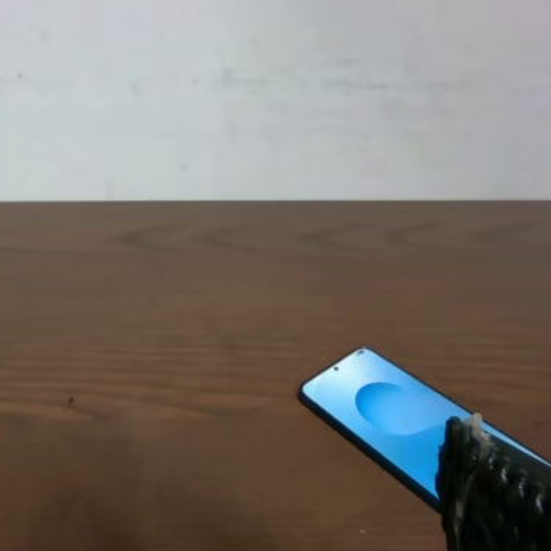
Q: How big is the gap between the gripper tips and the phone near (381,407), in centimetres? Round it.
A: 25 cm in a straight line.
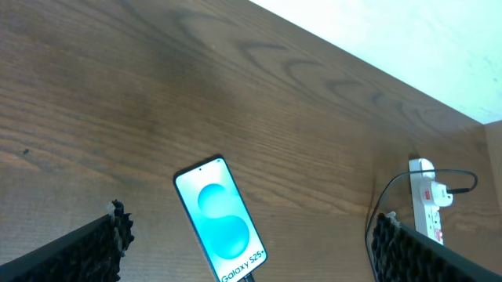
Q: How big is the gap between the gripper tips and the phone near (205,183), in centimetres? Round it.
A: 25 cm in a straight line.
